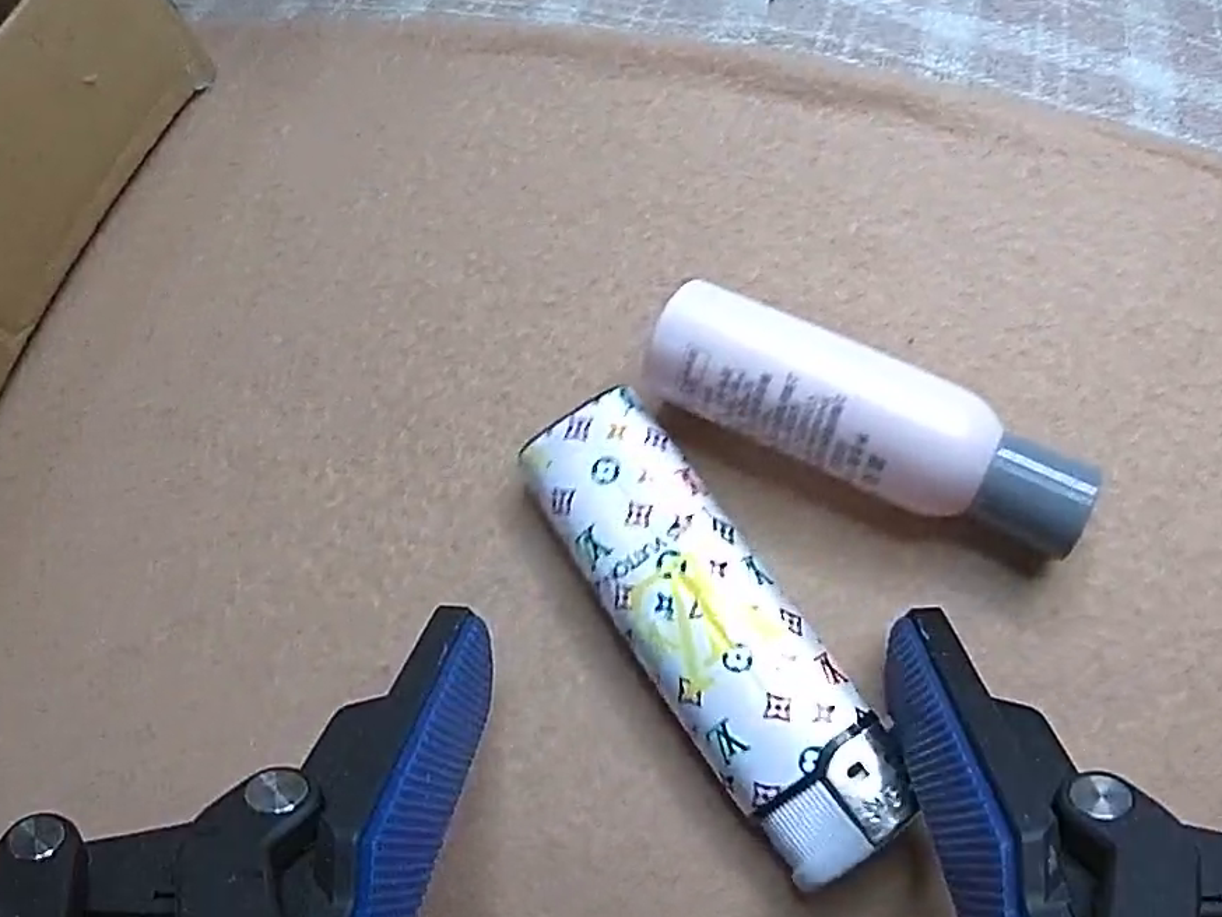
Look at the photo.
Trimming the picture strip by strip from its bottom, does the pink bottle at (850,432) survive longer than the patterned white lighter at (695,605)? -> yes
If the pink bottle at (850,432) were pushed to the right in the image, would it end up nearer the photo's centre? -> no
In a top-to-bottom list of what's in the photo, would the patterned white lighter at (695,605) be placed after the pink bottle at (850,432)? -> yes
